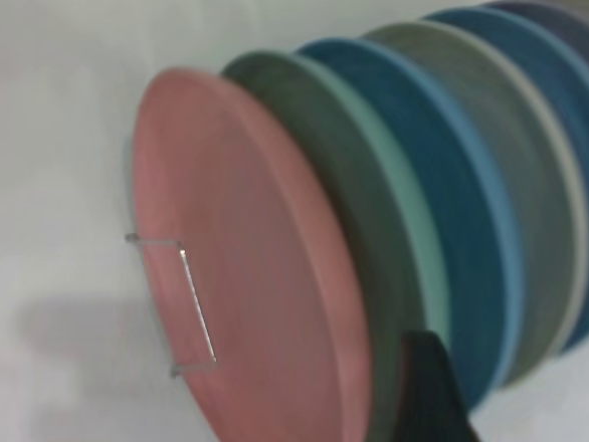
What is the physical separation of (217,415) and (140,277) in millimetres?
93

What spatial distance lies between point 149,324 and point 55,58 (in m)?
0.165

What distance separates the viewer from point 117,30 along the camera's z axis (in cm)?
37.6

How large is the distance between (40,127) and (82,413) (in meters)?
0.164

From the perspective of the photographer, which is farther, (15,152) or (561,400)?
(561,400)

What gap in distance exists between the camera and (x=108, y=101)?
0.370 m

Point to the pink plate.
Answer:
(234, 276)

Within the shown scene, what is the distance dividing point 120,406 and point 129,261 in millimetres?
83

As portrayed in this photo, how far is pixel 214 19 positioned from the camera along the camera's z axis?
0.402 metres

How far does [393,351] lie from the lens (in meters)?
0.191

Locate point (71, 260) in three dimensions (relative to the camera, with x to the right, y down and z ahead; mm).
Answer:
(-127, 23, 353)

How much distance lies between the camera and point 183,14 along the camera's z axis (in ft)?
1.293

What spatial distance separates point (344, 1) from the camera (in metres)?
0.442

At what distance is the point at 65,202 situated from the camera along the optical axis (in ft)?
1.164

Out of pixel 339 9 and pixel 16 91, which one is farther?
pixel 339 9

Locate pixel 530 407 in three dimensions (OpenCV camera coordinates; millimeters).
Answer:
(179, 142, 467)

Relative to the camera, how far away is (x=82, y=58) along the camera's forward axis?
1.204ft

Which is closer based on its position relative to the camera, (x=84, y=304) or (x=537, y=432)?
(x=84, y=304)
